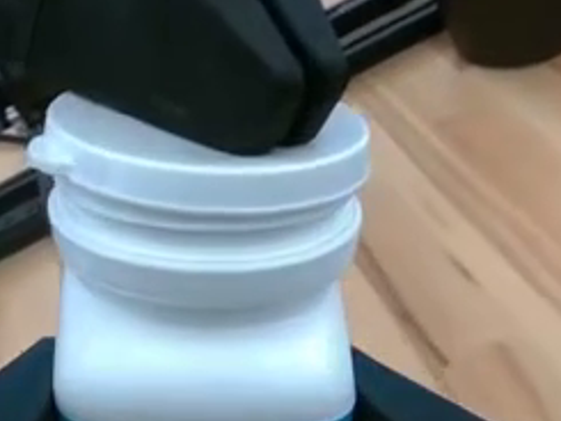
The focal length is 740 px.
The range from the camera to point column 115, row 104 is 8.9 cm.
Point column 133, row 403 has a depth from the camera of 7.6 cm.
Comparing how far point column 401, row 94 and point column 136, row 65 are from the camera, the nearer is point column 136, row 65.
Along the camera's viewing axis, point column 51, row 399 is 8.1 cm out.
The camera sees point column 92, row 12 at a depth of 8.8 cm.
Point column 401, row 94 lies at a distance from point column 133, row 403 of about 52.1 cm.
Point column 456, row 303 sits 43.7 cm from the camera.
